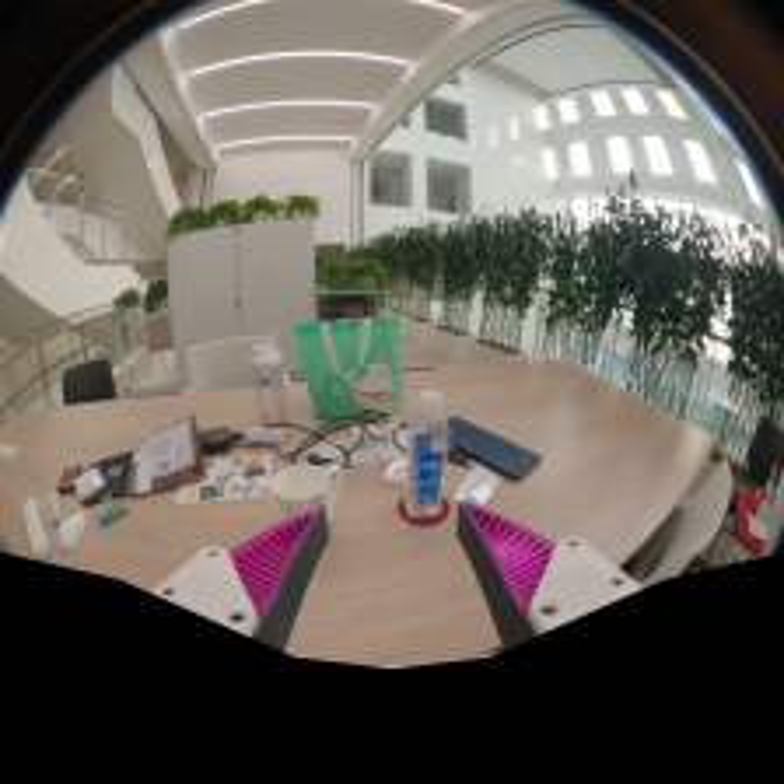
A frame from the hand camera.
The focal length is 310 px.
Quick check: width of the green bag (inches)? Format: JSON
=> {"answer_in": 9.5}
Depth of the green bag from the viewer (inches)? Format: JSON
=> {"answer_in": 30.3}
